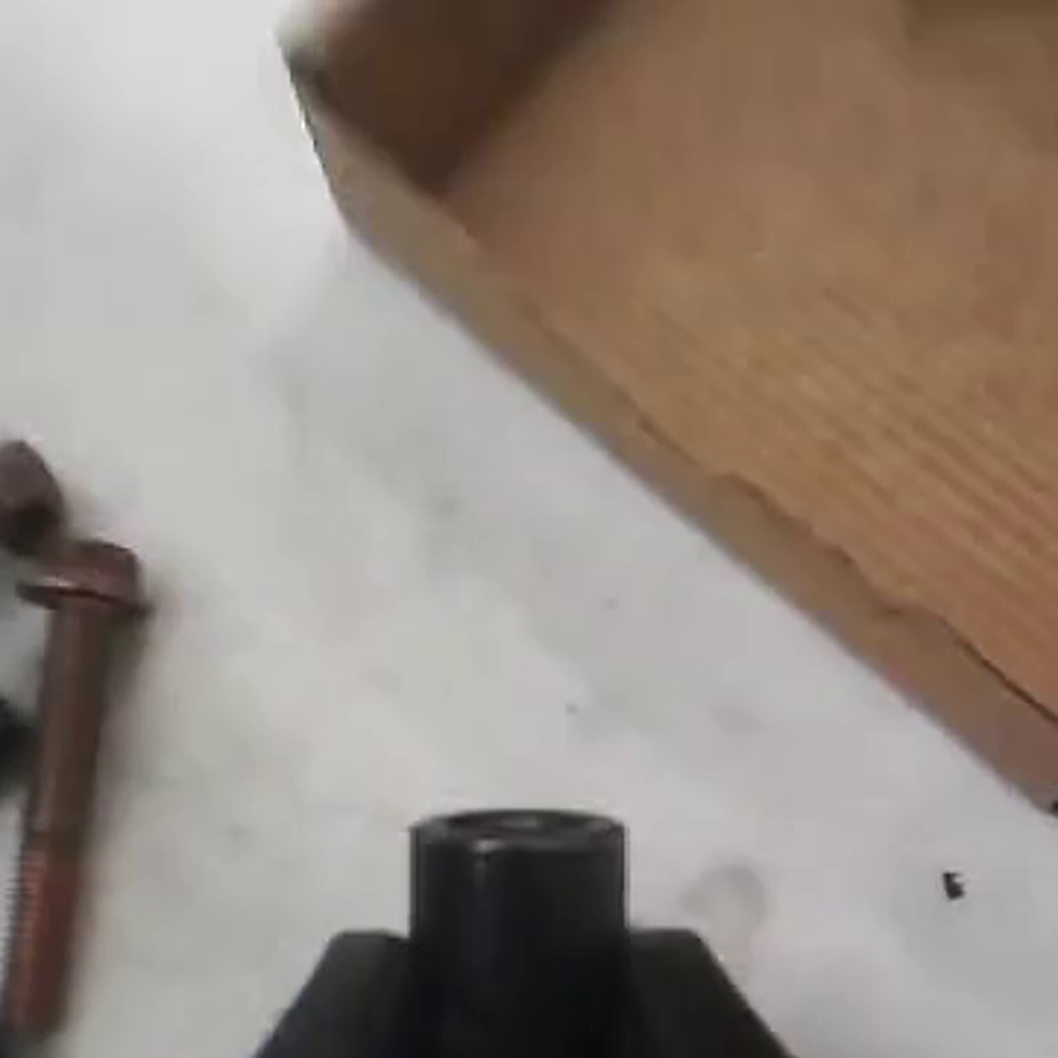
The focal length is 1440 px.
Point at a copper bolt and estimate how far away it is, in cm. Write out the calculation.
Position in the image: (86, 584)
Endpoints: (59, 1026), (86, 540)
Span in the image = sqrt((86 - 59)^2 + (1026 - 540)^2) = 487 px
True span ≈ 7.4 cm
Depth = focal length * true span / span in the image = 1440 * 7.4 / 487 = 21.9 cm
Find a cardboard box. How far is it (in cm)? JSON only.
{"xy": [1024, 320], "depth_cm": 23.4}
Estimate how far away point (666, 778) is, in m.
0.220
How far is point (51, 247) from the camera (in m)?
0.250
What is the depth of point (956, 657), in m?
0.197
